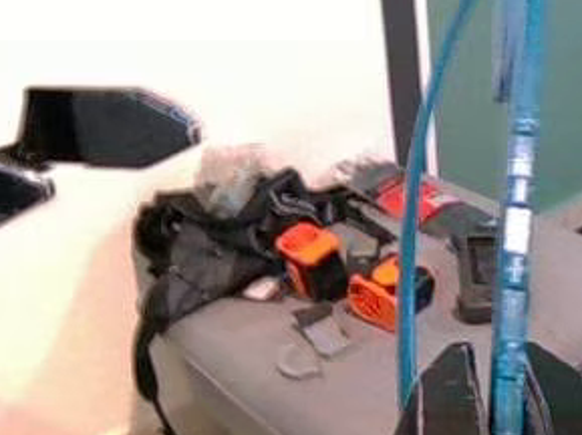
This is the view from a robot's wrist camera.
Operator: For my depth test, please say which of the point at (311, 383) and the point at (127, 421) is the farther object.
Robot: point at (127, 421)
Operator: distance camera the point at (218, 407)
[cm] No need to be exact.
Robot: 102
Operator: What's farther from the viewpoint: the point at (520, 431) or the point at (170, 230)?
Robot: point at (170, 230)
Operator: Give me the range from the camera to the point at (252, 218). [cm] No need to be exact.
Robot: 105
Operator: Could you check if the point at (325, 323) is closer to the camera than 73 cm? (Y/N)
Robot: N
